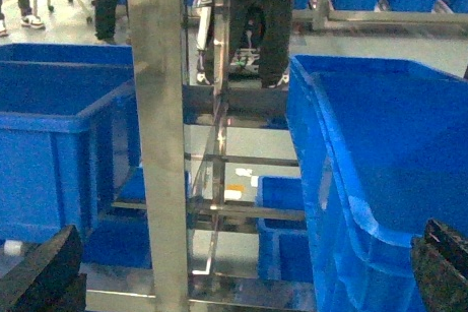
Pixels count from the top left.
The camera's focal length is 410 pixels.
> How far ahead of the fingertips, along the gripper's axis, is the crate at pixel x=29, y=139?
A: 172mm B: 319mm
B
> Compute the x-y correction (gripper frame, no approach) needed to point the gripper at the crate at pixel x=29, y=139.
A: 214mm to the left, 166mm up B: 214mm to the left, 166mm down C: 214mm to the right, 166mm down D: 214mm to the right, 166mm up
B
